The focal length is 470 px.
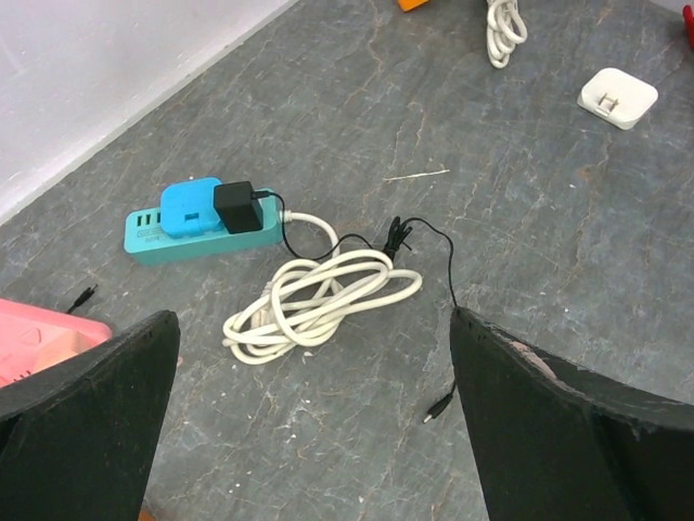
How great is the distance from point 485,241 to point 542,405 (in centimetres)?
38.8

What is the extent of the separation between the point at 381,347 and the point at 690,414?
358 millimetres

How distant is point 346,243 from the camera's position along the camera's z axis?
47.5 centimetres

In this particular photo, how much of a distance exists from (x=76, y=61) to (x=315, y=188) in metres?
0.30

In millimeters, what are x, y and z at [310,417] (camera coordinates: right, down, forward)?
(-32, 136, 406)

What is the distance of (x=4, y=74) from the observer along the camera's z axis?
458 mm

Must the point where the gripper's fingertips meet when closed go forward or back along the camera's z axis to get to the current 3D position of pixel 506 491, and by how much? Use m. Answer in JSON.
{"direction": "back", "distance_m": 0.041}

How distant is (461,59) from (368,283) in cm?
32.7

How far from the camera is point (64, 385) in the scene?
8.3 centimetres

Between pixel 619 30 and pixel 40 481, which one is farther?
pixel 619 30

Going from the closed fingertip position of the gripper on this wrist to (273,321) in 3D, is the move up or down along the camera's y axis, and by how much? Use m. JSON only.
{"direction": "down", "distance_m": 0.034}

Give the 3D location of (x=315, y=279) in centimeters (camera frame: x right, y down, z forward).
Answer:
(-2.9, 1.7, 42.1)

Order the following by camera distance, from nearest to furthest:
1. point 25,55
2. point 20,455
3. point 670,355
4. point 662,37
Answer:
point 20,455 < point 670,355 < point 25,55 < point 662,37

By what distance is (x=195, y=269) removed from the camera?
1.562 ft

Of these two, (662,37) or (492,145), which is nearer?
(492,145)

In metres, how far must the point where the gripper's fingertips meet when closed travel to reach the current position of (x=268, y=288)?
0.28

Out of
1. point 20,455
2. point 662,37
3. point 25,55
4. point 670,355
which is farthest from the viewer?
point 662,37

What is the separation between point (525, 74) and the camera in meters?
0.55

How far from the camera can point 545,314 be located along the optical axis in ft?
1.41

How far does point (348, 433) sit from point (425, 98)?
1.234 feet

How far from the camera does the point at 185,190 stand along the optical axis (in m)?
0.46

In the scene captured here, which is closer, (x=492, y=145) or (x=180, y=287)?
(x=180, y=287)

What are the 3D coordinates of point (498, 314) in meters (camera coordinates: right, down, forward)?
(0.136, 0.049, 0.433)

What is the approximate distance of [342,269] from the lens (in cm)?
43.4

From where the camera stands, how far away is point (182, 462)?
1.303 feet

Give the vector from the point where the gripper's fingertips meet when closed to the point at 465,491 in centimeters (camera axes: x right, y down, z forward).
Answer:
(10.4, 16.3, 22.6)

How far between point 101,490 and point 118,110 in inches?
22.98
